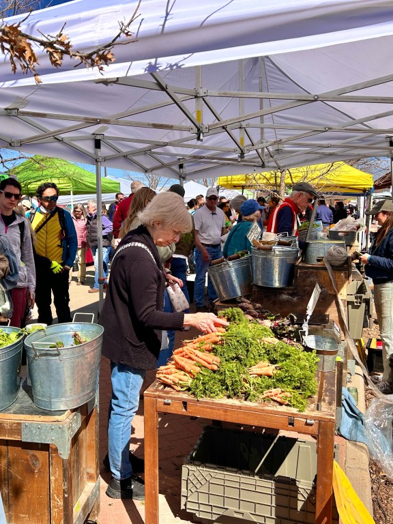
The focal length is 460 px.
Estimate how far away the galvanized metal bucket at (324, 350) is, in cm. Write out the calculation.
Edge pixels: (324, 328), (324, 372)
True span: about 29.0 cm
Span in pixels = 372 - 328 = 44 px
Distance = focal length * true span / span in pixels = 460 * 29.0 / 44 = 303.2 cm
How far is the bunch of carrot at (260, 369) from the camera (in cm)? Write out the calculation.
Edge pixels: (248, 369), (276, 370)
True span: about 16.0 cm
Span in pixels = sqrt((276 - 248)^2 + (370 - 369)^2) = 28 px
Distance = focal length * true span / span in pixels = 460 * 16.0 / 28 = 262.9 cm
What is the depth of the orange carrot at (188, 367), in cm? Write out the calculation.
Edge pixels: (172, 356), (198, 372)
True span: about 17.8 cm
Span in pixels = sqrt((198 - 172)^2 + (372 - 356)^2) = 31 px
Distance = focal length * true span / span in pixels = 460 * 17.8 / 31 = 264.1 cm
